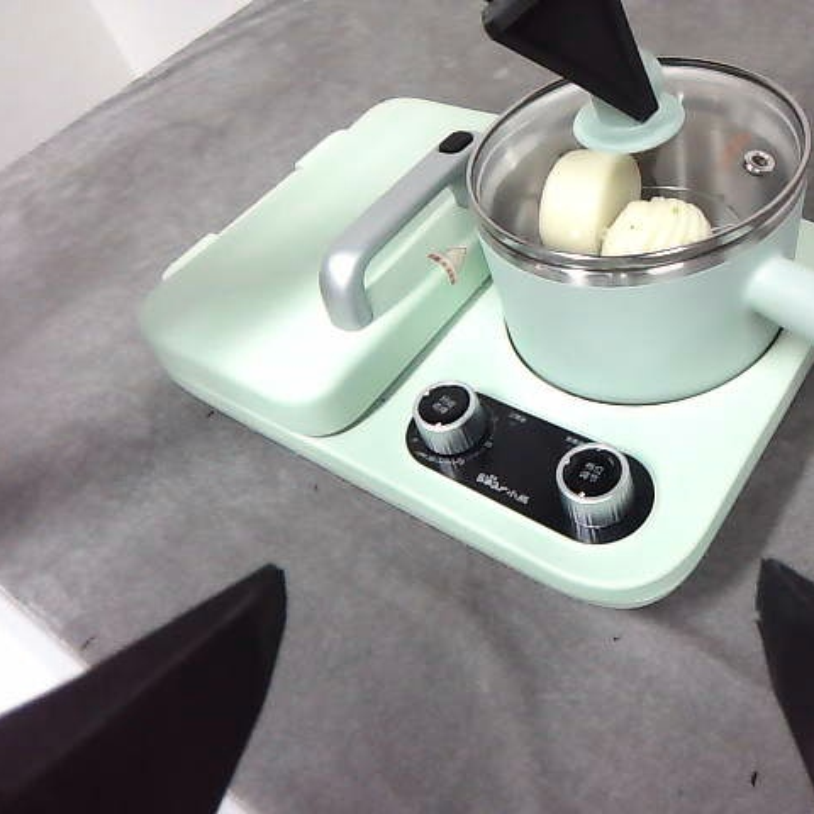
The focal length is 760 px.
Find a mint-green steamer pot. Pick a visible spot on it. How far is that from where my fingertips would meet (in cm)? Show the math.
Where the fingertips would meet: pixel (526, 588), depth ≈ 12.3 cm
Mint-green steamer pot: pixel (660, 326), depth ≈ 33.5 cm
Forward = object depth - fingertip depth = 33.5 - 12.3 = 21.2 cm
Right of the fingertips ≈ 6.0 cm
Down from the fingertips ≈ -6.4 cm
Distance = √(forward² + right² + down²) = √(21.2² + 6.0² + (-6.4)²) = 22.9 cm
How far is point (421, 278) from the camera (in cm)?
41.9
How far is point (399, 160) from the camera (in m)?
0.49
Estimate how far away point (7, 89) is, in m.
1.32
